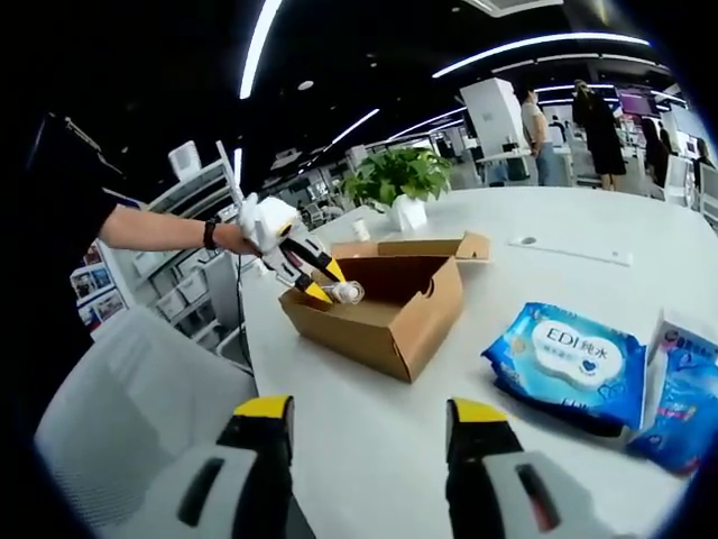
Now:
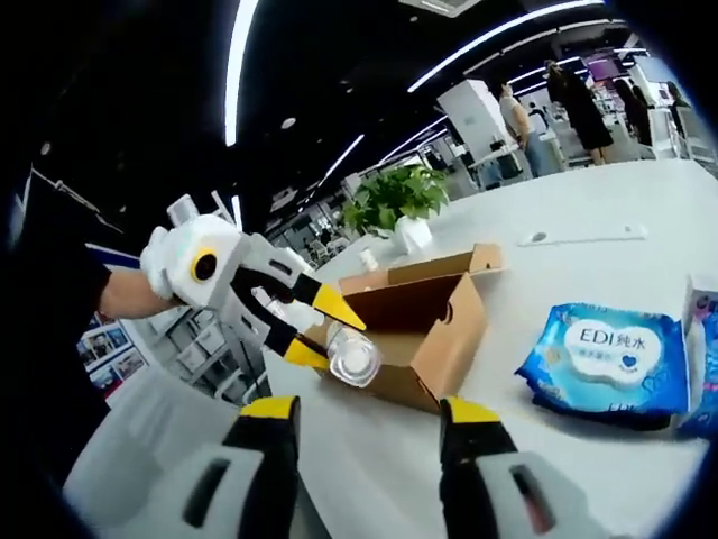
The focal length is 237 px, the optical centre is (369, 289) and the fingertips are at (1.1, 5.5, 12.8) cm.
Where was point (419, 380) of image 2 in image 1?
[393, 342]
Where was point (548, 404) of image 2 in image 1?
[507, 389]
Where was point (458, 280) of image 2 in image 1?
[444, 261]
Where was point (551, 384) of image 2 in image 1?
[512, 369]
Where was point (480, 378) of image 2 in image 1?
[449, 354]
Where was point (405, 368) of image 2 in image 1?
[383, 329]
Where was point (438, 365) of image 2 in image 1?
[412, 334]
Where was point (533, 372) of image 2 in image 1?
[498, 355]
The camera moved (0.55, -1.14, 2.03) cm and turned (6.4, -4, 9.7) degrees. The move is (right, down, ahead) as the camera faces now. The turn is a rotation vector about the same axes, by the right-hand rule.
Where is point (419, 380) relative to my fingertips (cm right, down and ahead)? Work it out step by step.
Match in image 1: (393, 342)
Lens distortion: too large to triangulate
Depth ≈ 20.6 cm
Right of the camera ≈ 4.6 cm
Down from the camera ≈ 8.5 cm
From the fingertips = (right, down, depth) - fingertips = (4.6, 8.5, 20.6) - (1.1, 5.5, 12.8) = (3.5, 3.0, 7.8) cm
Would closing now pinch that exact spot? no
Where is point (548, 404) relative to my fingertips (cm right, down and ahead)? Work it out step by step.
Match in image 1: (507, 389)
Lens distortion: too large to triangulate
Depth ≈ 15.2 cm
Right of the camera ≈ 16.4 cm
Down from the camera ≈ 10.7 cm
From the fingertips = (right, down, depth) - fingertips = (16.4, 10.7, 15.2) - (1.1, 5.5, 12.8) = (15.3, 5.2, 2.4) cm
Would closing now pinch that exact spot? no
